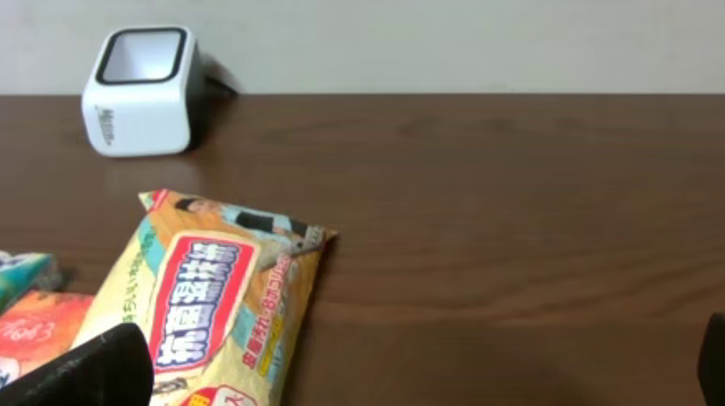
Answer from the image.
In the image, the orange packet at <29, 335> is, relative to the large yellow wipes pack at <209, 282>, on the left.
With respect to the fingertips, the white barcode scanner at <143, 95> shows up on the left side of the frame.
depth from camera, the white barcode scanner at <143, 95> vs the large yellow wipes pack at <209, 282>: farther
Pushing the orange packet at <29, 335> to the white barcode scanner at <143, 95> moves it, in depth from the camera, farther
Sliding the large yellow wipes pack at <209, 282> over to the white barcode scanner at <143, 95> would move it in the image in this vertical direction: up.
The answer for where the orange packet at <29, 335> is vertically in the image relative to the white barcode scanner at <143, 95> is down.
